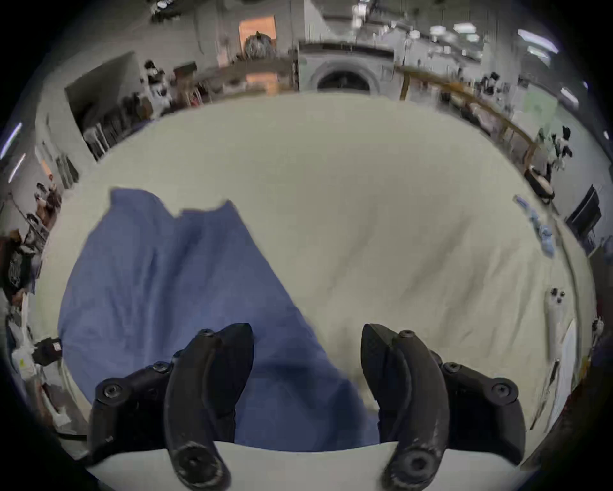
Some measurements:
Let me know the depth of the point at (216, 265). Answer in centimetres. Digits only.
16.5
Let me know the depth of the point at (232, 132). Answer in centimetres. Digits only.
34.1
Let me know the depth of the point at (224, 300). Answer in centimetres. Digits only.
14.7
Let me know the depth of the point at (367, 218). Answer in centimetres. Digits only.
18.9
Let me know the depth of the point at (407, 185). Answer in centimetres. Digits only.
21.8
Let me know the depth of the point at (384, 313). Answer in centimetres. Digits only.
13.5
